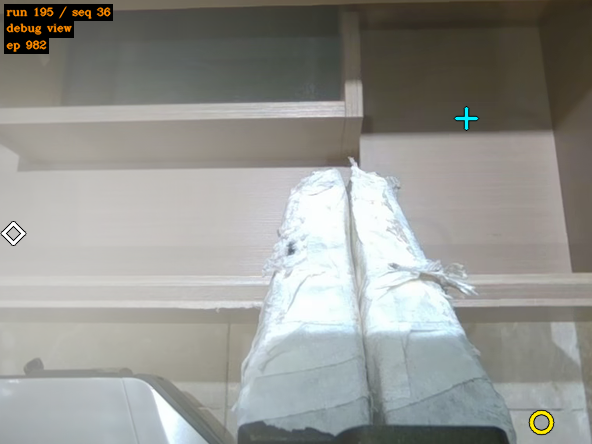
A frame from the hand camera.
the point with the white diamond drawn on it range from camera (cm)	62.3
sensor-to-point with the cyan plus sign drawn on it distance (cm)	62.4
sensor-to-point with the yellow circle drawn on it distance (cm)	76.4
